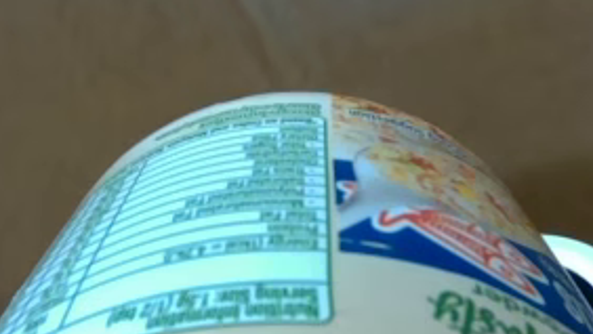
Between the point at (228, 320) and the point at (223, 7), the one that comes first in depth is the point at (228, 320).
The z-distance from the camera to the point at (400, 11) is 0.180m.
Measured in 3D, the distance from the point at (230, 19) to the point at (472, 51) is 0.069m.
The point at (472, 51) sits 0.182m from the camera.
